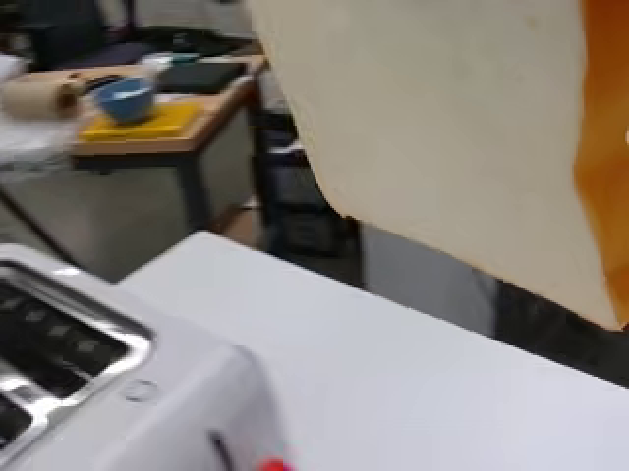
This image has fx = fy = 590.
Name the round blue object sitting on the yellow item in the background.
It is a blue bowl.
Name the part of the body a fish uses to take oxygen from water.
A fish uses its gills to take oxygen from water.
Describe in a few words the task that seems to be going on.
Possibly toasting bread
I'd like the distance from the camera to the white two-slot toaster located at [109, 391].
Roughly 256 mm.
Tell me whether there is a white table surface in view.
Yes, a white table surface is in view.
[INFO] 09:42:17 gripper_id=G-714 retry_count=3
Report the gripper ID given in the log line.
G-714
